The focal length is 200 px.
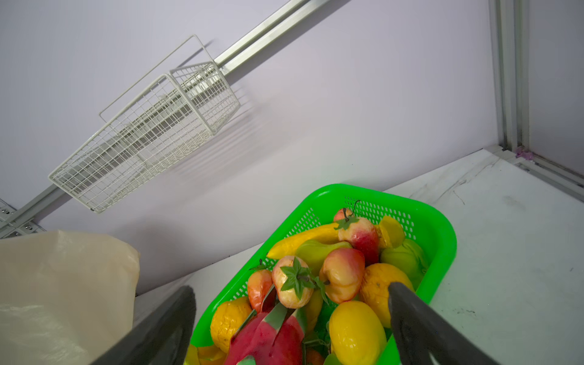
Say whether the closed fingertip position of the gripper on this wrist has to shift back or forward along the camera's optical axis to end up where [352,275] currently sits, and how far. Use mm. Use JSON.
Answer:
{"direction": "forward", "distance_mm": 140}

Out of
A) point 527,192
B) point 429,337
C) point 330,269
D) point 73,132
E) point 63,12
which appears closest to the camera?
point 429,337

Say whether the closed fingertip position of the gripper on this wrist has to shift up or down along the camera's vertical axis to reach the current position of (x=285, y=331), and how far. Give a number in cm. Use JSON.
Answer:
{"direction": "down", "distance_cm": 12.5}

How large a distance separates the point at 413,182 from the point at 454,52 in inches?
9.31

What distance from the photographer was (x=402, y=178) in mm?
483

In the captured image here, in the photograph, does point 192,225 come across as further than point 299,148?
Yes

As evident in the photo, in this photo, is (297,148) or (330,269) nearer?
(330,269)

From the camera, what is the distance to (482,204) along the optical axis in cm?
34.2

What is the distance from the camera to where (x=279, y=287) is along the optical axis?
253mm

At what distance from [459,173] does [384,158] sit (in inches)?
5.48

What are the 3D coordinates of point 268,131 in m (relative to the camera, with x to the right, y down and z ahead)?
(-0.043, -0.091, 0.444)

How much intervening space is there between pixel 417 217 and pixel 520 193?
187mm

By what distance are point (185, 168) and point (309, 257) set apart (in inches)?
14.35

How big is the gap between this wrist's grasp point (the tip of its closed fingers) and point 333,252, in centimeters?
17.8

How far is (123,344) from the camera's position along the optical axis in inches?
2.46

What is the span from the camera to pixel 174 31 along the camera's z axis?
352mm

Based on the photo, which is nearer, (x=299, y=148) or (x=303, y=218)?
(x=303, y=218)

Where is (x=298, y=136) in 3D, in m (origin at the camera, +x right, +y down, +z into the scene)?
(0.022, -0.081, 0.448)

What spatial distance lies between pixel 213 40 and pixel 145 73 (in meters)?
0.148

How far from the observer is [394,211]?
323mm

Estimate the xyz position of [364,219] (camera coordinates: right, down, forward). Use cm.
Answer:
(11.4, 6.1, 30.7)

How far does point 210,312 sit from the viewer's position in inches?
13.70

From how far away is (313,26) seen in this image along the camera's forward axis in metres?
0.351

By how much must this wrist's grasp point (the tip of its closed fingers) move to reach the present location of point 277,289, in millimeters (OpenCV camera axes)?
(-13, 82, 163)

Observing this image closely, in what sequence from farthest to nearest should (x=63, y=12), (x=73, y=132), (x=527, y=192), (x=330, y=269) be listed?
1. (x=73, y=132)
2. (x=63, y=12)
3. (x=527, y=192)
4. (x=330, y=269)

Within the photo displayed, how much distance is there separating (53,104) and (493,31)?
2.740ft

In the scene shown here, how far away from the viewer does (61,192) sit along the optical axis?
50.7 cm
